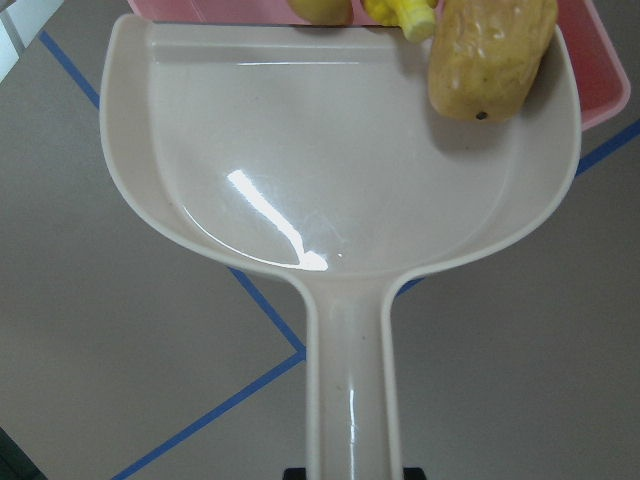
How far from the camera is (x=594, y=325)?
0.40 meters

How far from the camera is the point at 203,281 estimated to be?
462 millimetres

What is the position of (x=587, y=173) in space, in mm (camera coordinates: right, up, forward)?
(211, 55, 367)

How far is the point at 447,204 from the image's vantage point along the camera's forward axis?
214 mm

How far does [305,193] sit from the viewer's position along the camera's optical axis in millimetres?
217

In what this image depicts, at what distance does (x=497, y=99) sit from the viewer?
0.20 meters

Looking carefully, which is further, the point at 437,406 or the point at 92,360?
the point at 92,360

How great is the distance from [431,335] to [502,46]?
292 millimetres

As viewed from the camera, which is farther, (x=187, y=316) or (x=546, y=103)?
(x=187, y=316)

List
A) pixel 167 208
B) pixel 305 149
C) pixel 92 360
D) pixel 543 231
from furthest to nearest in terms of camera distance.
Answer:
pixel 92 360 → pixel 543 231 → pixel 305 149 → pixel 167 208

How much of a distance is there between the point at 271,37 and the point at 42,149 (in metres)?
0.34

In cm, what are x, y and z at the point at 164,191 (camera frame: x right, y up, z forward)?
(-7.0, 2.3, 20.8)

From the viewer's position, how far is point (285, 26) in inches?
9.00

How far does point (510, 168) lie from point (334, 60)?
0.10 m

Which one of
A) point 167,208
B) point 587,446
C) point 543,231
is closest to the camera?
point 167,208

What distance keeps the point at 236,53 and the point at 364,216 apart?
0.338 ft

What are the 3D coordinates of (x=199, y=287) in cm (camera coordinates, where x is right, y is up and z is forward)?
(-12.1, -4.5, 46.5)

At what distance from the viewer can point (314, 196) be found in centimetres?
21.7

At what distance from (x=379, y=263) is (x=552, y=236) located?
0.24 metres

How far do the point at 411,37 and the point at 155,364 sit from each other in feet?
1.39

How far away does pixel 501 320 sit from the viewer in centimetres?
41.3

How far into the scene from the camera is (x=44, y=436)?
56.1 centimetres
